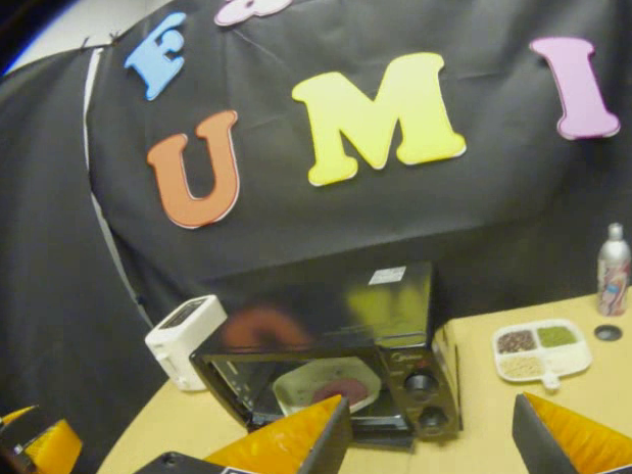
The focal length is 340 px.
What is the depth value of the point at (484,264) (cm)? approx. 62.4 cm
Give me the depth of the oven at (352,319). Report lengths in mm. approx. 390 mm
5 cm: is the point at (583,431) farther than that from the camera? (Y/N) Y
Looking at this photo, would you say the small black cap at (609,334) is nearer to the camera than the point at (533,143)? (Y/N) Y
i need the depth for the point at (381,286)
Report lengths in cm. approx. 46.7 cm
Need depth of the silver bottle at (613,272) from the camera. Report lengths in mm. approx. 381 mm
